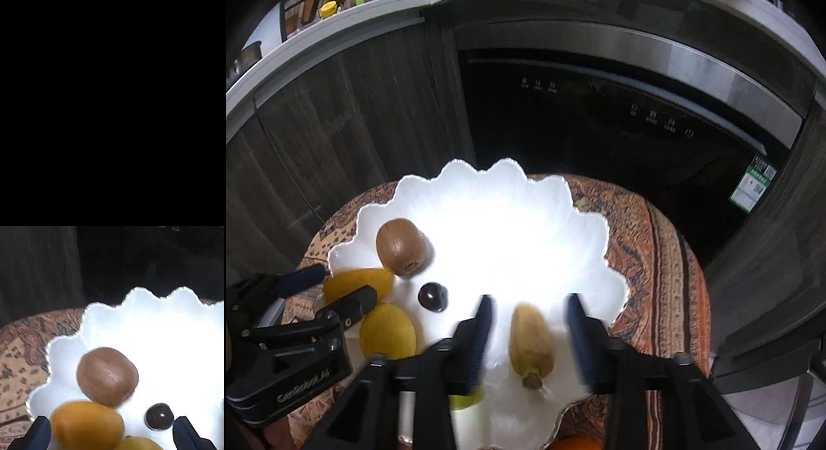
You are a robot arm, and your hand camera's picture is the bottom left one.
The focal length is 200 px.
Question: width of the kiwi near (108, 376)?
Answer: Around 6.2 cm

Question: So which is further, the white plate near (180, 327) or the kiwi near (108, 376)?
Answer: The white plate

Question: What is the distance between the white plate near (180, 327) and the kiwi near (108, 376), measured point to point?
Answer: Around 12.2 cm

